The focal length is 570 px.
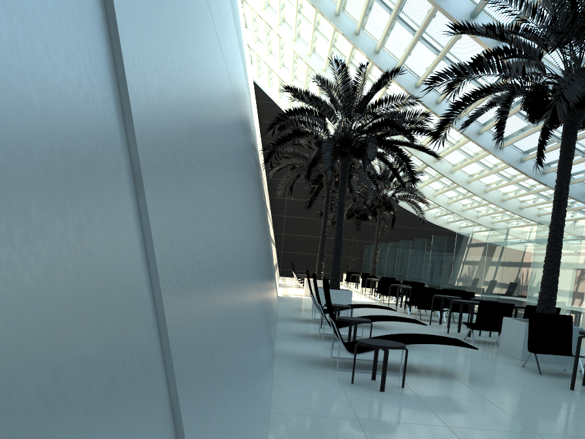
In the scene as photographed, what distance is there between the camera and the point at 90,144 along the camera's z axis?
3.42 ft

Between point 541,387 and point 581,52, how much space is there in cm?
591

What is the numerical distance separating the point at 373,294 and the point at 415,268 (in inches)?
154

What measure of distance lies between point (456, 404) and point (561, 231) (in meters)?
5.50

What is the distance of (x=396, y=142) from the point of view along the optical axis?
1588 centimetres

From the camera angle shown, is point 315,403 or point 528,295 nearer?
point 315,403

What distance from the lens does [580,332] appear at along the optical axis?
7.27 metres

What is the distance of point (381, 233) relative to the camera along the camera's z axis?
133ft

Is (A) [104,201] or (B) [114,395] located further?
(A) [104,201]

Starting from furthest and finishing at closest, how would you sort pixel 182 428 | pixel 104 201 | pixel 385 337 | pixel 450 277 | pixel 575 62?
pixel 450 277 → pixel 575 62 → pixel 385 337 → pixel 182 428 → pixel 104 201

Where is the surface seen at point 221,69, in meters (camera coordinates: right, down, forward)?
(-0.60, -1.24, 5.17)

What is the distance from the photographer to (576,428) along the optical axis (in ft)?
17.1

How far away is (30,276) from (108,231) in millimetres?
363

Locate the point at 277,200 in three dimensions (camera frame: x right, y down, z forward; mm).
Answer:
(-1064, -1243, 40529)

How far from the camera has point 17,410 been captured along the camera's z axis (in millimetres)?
587

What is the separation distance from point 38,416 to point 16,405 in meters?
0.05

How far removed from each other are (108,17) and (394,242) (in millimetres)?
28681

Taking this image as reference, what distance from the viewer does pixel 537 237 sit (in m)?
12.4

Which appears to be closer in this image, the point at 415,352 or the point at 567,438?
the point at 567,438

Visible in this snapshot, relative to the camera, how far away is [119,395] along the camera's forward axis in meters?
0.93

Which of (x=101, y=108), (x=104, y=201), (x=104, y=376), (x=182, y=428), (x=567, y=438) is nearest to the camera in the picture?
(x=104, y=376)

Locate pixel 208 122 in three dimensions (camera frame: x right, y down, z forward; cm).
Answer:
(-44, -50, 315)

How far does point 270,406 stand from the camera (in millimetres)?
5059
